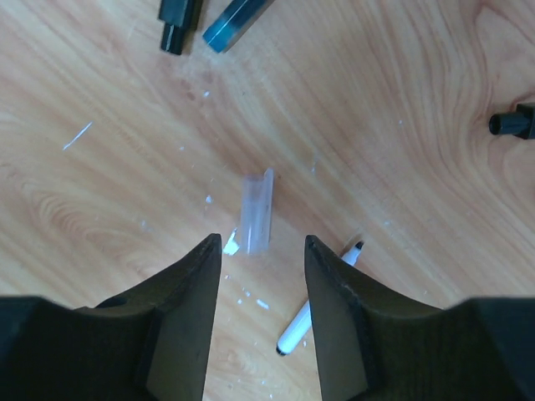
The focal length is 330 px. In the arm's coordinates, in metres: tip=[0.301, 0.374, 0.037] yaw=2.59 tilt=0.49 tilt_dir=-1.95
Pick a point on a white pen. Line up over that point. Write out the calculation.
White pen: pixel (292, 336)
Going straight down, the gripper lands at: (255, 224)
Error right in the picture ≈ 0.022 m
Error up in the picture ≈ -0.068 m
Picture right, in the arm's axes = (cos(yaw), sin(yaw)) = (cos(2.59), sin(2.59)) = (-0.852, 0.524)
Picture up, in the arm's axes = (-sin(yaw), cos(yaw)) = (-0.524, -0.852)
Move = error right × picture right + error up × picture up = 0.022 × (-0.852, 0.524) + (-0.068) × (-0.524, -0.852) = (0.017, 0.069) m
New position = tip + move = (0.301, 0.374) + (0.017, 0.069) = (0.318, 0.443) m
Distance to move = √(0.017² + 0.069²) = 0.071 m
Lined up already (within 0.02 m)? 0.071 ≥ 0.02, so no
